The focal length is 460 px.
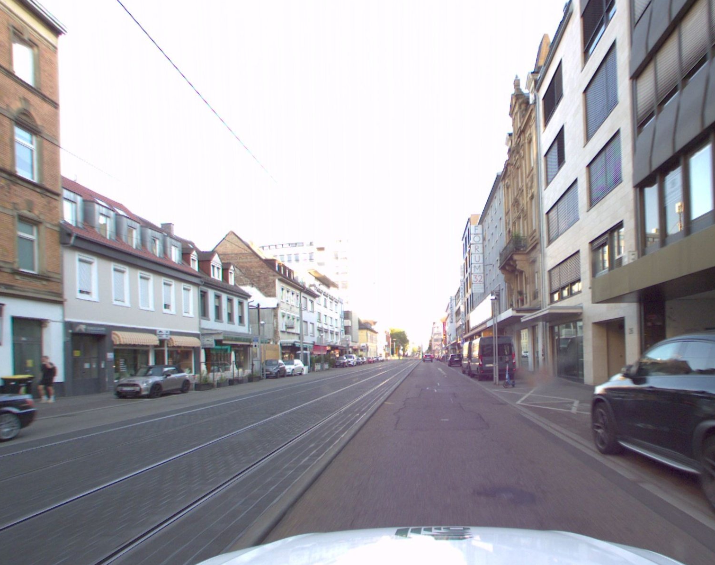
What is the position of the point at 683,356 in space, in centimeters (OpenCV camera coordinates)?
(346, 75, 437)

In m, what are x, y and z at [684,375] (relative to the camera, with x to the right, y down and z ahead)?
(3.44, 0.94, 4.29)

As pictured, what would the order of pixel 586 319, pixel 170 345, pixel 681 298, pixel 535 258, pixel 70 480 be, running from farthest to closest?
pixel 170 345
pixel 535 258
pixel 586 319
pixel 681 298
pixel 70 480

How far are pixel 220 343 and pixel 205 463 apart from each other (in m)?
32.7

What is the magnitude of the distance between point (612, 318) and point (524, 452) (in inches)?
464

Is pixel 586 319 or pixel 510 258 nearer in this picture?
pixel 586 319

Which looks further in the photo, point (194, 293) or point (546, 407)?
point (194, 293)

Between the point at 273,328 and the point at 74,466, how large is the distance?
4563 cm

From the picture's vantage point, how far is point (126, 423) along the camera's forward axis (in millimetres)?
11664

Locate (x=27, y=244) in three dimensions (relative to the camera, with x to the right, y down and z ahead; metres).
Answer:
(-13.43, -1.31, 21.89)

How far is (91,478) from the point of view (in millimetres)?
6073

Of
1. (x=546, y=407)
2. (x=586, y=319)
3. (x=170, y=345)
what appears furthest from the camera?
(x=170, y=345)

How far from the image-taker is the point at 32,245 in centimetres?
2209

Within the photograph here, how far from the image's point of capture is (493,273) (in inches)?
1755

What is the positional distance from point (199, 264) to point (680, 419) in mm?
38964

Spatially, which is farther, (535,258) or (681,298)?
(535,258)

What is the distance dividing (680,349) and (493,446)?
3411 mm

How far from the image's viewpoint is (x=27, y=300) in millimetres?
21105

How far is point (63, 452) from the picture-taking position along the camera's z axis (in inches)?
317

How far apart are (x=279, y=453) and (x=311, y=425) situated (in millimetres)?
3151

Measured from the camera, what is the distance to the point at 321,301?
75015 mm

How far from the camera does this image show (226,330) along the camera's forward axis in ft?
129

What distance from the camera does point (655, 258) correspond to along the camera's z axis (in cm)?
986
